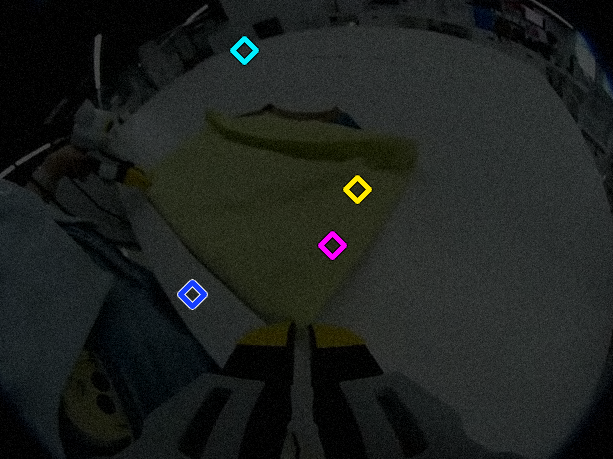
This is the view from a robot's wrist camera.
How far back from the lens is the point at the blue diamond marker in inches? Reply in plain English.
From the look of it, the point at the blue diamond marker is 6.9 inches from the camera.
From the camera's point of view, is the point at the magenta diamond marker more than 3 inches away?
yes
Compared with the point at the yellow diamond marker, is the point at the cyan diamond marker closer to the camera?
no
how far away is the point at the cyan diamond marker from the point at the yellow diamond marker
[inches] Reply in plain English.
The actual distance between the point at the yellow diamond marker and the point at the cyan diamond marker is close to 51.4 inches.
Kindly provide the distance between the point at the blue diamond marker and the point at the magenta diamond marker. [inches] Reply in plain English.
The distance of the point at the blue diamond marker from the point at the magenta diamond marker is about 5.2 inches.
